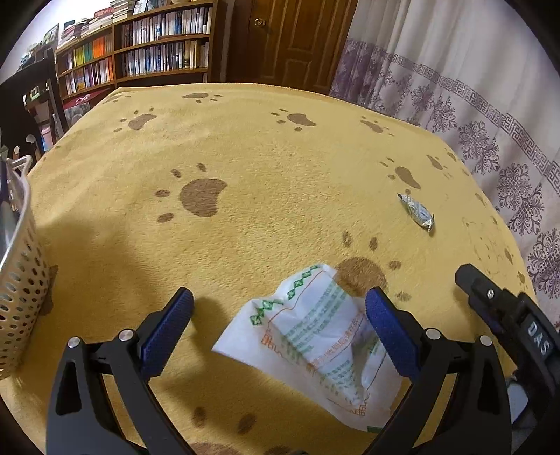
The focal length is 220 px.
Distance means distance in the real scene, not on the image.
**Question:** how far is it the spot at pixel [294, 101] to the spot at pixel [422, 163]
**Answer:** Straight line: 24.1 centimeters.

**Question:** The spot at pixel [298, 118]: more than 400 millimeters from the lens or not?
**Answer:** nope

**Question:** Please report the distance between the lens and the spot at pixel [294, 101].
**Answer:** About 32.5 centimeters.

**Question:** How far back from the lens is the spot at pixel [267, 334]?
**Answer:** It's roughly 9.2 centimeters from the lens.

